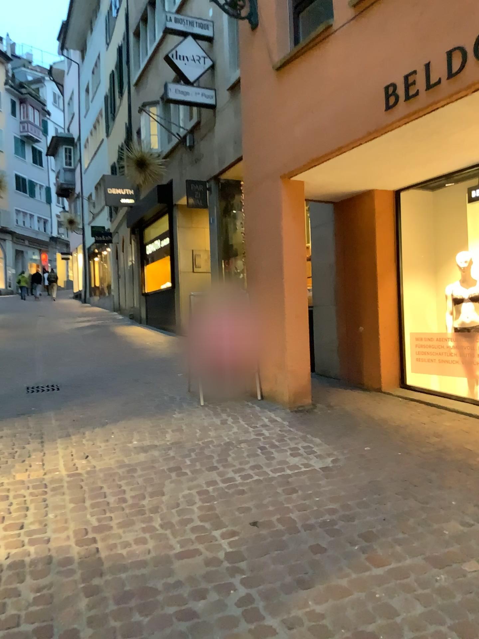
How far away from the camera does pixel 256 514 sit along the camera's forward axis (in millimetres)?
2820

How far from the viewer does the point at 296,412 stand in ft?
15.9

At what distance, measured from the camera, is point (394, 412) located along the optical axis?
15.3 feet

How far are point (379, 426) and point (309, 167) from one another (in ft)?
7.51

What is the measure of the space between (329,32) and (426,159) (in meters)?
1.31

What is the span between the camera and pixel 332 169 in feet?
15.4

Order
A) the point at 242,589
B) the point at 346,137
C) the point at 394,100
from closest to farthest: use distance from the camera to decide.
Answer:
the point at 242,589, the point at 394,100, the point at 346,137

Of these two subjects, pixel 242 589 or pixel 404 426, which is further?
pixel 404 426

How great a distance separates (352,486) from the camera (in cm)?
315

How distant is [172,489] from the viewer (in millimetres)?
3158

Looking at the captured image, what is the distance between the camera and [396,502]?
2.95 metres

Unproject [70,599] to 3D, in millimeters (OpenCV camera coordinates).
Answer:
(-673, 1144, 2115)

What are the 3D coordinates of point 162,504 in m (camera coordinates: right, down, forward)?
(-0.43, 1.07, 2.96)

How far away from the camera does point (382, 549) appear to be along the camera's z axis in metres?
2.47

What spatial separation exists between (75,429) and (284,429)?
1.73 metres

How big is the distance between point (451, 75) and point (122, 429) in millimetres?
3523

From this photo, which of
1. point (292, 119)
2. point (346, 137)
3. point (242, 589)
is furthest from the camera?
point (292, 119)

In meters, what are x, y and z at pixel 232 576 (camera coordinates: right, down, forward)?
(-0.03, 1.12, 2.25)

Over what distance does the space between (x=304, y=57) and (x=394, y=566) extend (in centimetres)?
415

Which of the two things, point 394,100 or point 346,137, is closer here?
point 394,100

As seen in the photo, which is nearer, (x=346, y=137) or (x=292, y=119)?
(x=346, y=137)

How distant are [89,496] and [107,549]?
63 centimetres

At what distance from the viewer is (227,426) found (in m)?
4.43
